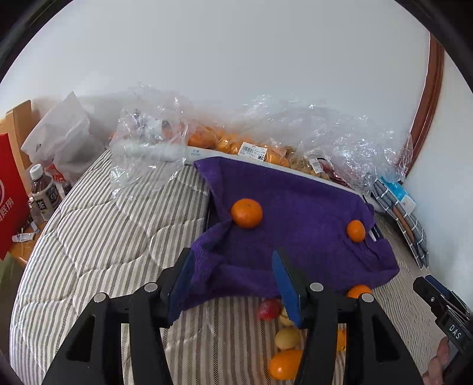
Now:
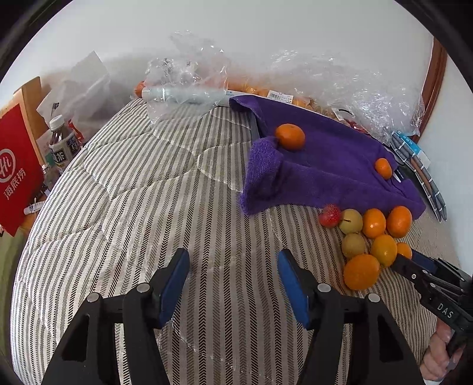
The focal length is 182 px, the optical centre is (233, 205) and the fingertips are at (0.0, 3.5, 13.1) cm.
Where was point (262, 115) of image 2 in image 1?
[219, 188]
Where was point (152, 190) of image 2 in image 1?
[109, 275]
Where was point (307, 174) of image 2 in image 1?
[244, 276]
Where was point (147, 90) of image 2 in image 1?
[117, 145]
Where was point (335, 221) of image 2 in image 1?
[270, 316]
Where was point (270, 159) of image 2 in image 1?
[202, 268]
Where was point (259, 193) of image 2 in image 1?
[193, 295]
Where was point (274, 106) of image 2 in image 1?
[241, 169]
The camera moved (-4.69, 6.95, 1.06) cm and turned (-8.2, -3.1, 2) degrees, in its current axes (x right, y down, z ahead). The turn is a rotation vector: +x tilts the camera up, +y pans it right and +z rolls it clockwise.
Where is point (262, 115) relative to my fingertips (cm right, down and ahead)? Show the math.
In image 1: (219, 188)
Lens distortion: too large to triangulate
Estimated depth ~ 23.3 cm
Right of the camera ~ 4.0 cm
Down from the camera ~ -12.7 cm
From the fingertips = (right, down, depth) - fingertips = (4.0, -12.7, 23.3) - (0.0, 3.5, 13.1) = (4.0, -16.2, 10.2) cm
Between the fingers? no
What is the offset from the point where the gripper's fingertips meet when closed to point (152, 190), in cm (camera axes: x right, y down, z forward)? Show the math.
In image 1: (109, 275)
Lens distortion: too large to triangulate
Estimated depth ~ 15.6 cm
Right of the camera ~ -7.5 cm
Down from the camera ~ -1.4 cm
From the fingertips = (right, down, depth) - fingertips = (-7.5, -1.4, 15.6) - (0.0, 3.5, 13.1) = (-7.5, -4.9, 2.5) cm
Between the fingers? no
